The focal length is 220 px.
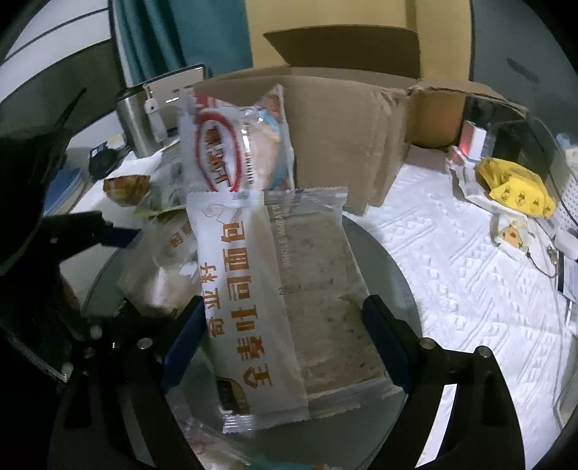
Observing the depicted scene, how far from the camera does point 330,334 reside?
105mm

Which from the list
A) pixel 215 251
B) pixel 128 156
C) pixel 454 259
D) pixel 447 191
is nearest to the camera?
pixel 215 251

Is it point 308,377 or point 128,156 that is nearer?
point 308,377

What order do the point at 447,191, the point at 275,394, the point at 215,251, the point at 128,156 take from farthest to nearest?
the point at 128,156, the point at 447,191, the point at 215,251, the point at 275,394

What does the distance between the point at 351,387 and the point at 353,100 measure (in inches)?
7.78

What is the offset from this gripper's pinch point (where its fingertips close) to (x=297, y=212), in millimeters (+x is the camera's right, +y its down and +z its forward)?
(6, -51, 2)

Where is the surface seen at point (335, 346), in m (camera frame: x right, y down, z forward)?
(0.025, 0.056, 0.102)

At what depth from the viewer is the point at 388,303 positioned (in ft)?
0.48

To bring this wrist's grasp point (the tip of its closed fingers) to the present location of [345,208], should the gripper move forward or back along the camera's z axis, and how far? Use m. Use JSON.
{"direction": "forward", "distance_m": 0.078}

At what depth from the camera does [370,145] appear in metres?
0.16

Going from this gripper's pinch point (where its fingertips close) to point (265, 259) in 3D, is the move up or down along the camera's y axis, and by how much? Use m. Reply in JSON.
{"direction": "up", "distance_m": 0.025}

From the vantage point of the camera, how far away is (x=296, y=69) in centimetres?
36.2

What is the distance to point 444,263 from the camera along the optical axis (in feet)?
0.53

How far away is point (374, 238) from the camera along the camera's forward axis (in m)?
0.19

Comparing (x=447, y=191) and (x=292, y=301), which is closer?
(x=292, y=301)

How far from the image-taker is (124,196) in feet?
0.67

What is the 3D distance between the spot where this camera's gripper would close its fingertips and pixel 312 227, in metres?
0.04

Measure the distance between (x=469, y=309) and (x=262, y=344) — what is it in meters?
0.16

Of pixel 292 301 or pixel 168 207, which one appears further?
pixel 168 207

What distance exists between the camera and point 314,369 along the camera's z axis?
0.10 meters

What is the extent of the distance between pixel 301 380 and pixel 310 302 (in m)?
0.04

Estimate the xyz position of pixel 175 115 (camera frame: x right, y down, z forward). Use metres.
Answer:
(-0.269, -0.296, 0.441)

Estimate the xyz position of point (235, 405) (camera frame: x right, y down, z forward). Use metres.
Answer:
(-0.024, 0.081, 0.083)

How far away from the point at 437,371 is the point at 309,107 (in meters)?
0.20

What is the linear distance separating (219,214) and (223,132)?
6.2 centimetres

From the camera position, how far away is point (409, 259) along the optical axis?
17.2 cm

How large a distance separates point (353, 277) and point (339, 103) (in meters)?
0.14
